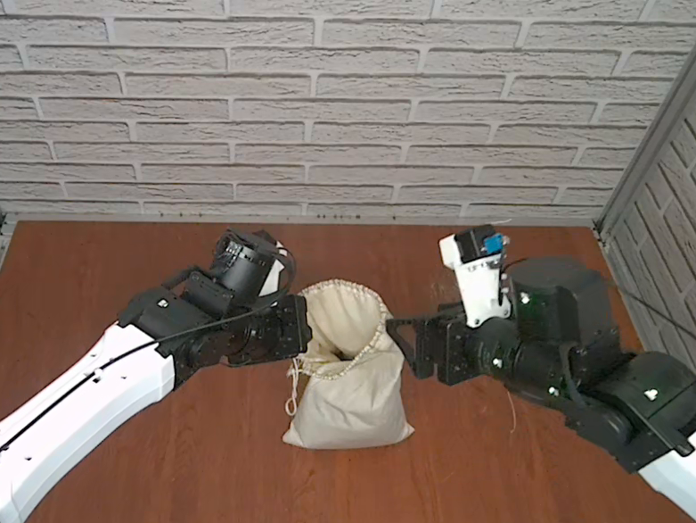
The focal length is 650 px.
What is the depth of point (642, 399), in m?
0.471
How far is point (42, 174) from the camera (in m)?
1.193
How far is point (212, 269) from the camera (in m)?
0.608
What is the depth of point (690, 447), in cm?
45.2
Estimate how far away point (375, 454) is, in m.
0.938
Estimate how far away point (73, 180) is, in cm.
119.6
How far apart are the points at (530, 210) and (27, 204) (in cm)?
97.5
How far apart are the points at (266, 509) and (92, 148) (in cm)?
68.0
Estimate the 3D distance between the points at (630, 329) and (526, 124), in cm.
38.9
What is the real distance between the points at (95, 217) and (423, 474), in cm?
76.4
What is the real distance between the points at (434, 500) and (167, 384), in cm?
51.7
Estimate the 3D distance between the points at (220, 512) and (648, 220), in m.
0.901
